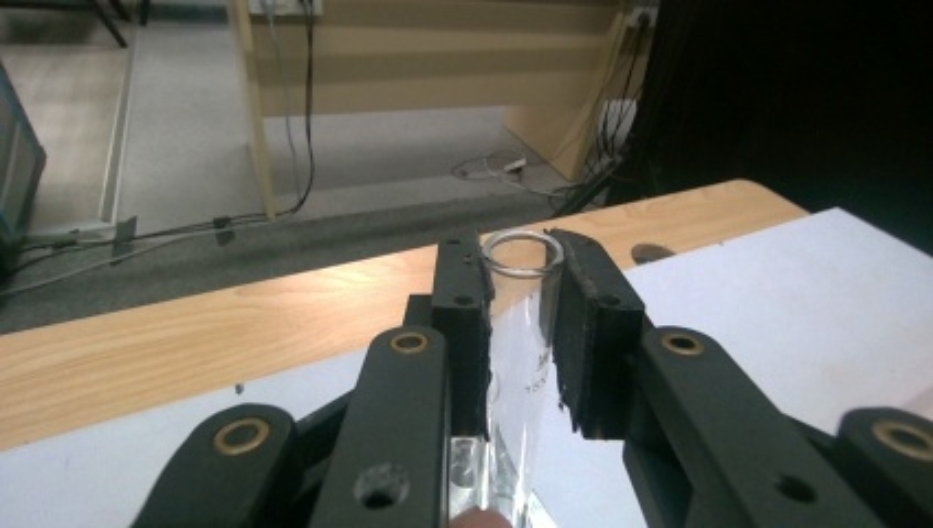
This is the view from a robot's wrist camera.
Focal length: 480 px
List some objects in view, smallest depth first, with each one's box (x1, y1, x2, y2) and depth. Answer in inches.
- wooden desk: [0, 180, 805, 449], 10.4 in
- white paper sheet: [0, 209, 933, 528], 14.4 in
- wooden desk: [227, 0, 654, 213], 63.5 in
- black cable: [596, 40, 638, 158], 72.5 in

